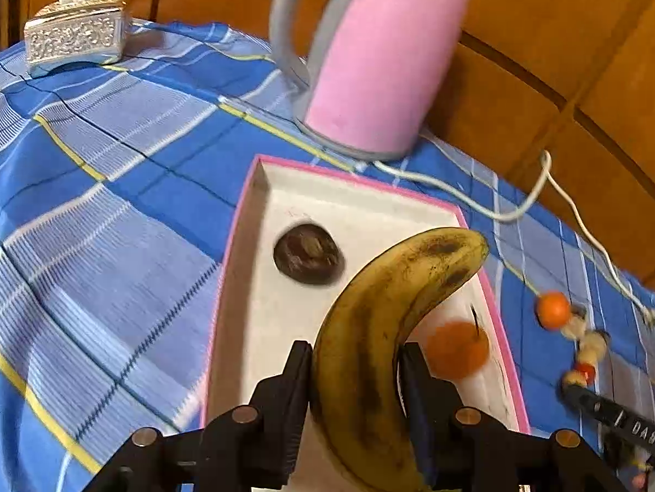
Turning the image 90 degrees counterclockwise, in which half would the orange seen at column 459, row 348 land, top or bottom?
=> top
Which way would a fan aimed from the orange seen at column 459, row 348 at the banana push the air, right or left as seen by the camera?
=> left
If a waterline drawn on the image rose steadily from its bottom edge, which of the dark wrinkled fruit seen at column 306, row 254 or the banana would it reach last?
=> the dark wrinkled fruit
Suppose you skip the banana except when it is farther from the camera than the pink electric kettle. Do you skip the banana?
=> yes
